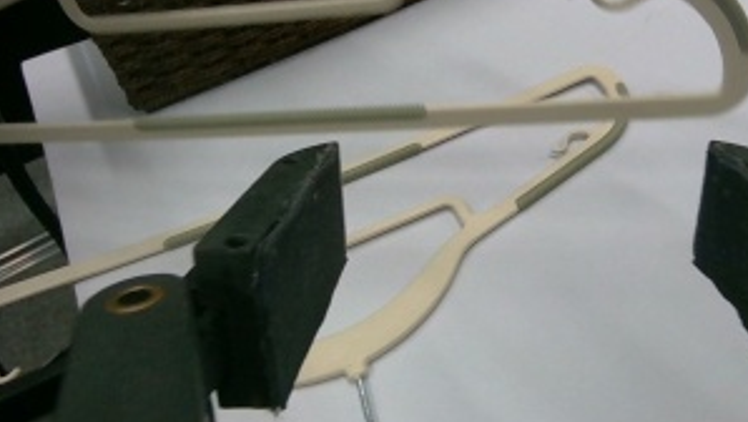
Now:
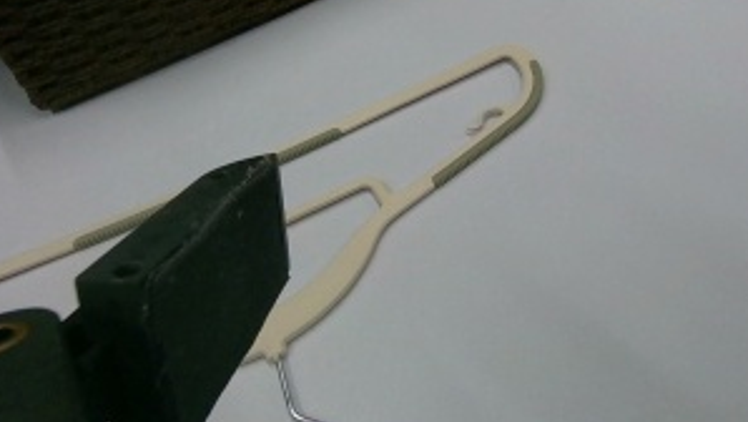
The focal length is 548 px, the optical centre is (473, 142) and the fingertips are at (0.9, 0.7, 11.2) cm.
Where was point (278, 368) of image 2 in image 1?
[359, 388]
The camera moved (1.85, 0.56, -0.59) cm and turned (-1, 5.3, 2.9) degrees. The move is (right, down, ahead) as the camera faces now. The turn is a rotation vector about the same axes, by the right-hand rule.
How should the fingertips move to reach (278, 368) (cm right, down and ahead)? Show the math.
Match in image 1: (359, 388)
Lens distortion: small
Without the rotation = (359, 388) rotated by (1, -5.3, -2.9) degrees = (319, 389)
Parallax in x = 319 − 278 = 41 px
Pixels from centre = 319 − 473 = -154 px
Depth = (focal length × move right − pixels from centre × move ahead) ÷ parallax = (548 × 1.85 − (-154) × (-0.59)) ÷ 41 = (1013.8 − 90.86) ÷ 41 = 922.94 ÷ 41 = 22.5 cm
Right of the camera = (x − centre x) × depth ÷ focal length = (278 − 473) × 22.5 ÷ 548 = -8.0 cm
Down from the camera = (y − centre y) × depth ÷ focal length = (368 − 142) × 22.5 ÷ 548 = 9.3 cm
From the fingertips = (right, down, depth) − fingertips = (-8.0, 9.3, 22.5) − (0.9, 0.7, 11.2) = (-8.9, 8.6, 11.3) cm
Between the fingers? no
